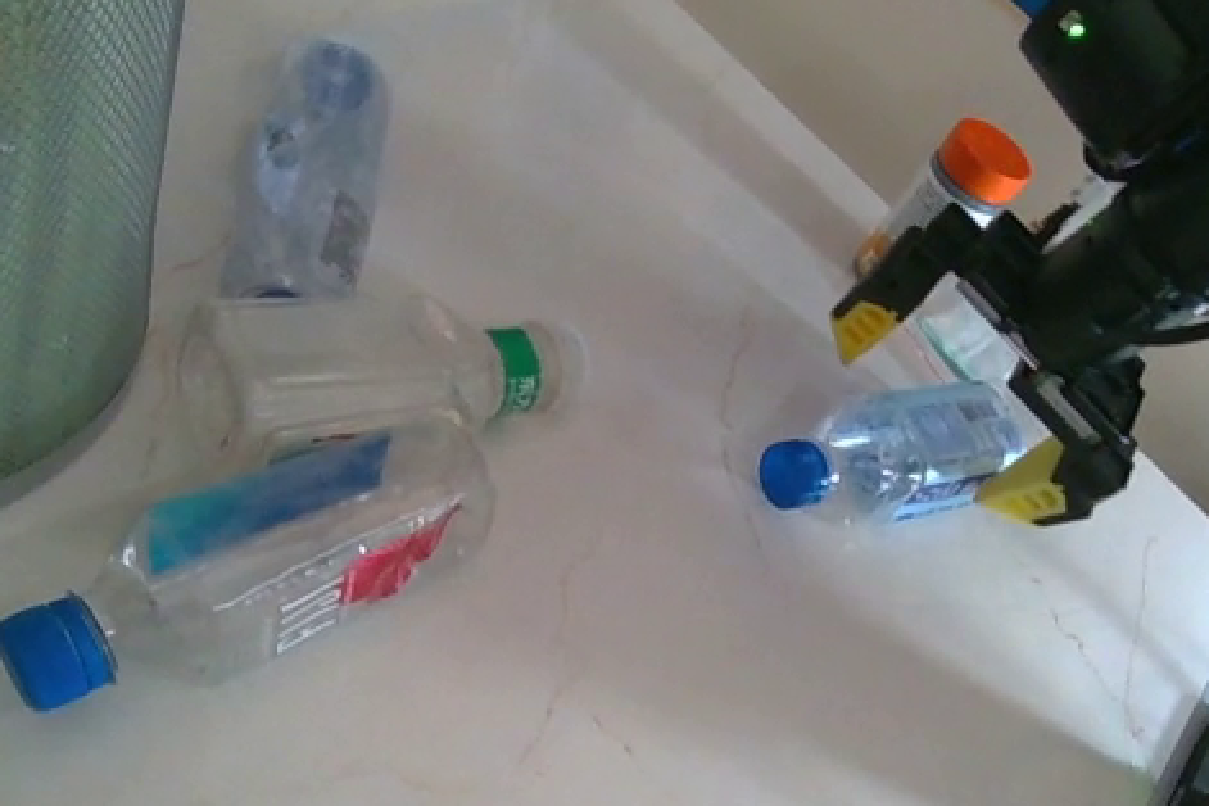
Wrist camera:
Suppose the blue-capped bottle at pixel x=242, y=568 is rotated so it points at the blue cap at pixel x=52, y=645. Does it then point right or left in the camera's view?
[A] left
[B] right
[A]
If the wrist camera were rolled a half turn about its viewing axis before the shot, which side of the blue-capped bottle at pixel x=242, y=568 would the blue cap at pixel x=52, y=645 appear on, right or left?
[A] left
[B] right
[B]
